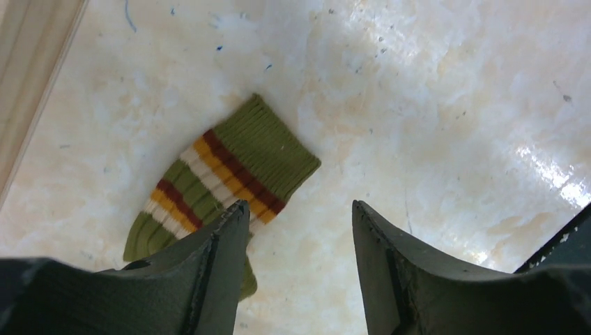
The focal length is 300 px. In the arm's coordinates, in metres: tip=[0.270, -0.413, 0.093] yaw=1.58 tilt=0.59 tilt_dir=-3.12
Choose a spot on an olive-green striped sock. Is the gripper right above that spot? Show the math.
Olive-green striped sock: at (223, 178)
Spot straight below the gripper: (301, 168)
Offset right in the picture ≈ -0.052 m
Offset up in the picture ≈ -0.004 m
Picture right, in the arm's axes = (cos(yaw), sin(yaw)) = (cos(1.58), sin(1.58)) = (-0.009, 1.000)
Picture up, in the arm's axes = (-sin(yaw), cos(yaw)) = (-1.000, -0.009)
Move = offset right × picture right + offset up × picture up = -0.052 × (-0.009, 1.000) + (-0.004) × (-1.000, -0.009) = (0.004, -0.052) m
New position = tip + move = (0.270, -0.413) + (0.004, -0.052) = (0.274, -0.465) m
Distance to move = √(0.004² + (-0.052)²) = 0.052 m
Lined up (within 0.02 m)? 0.052 ≥ 0.02, so no
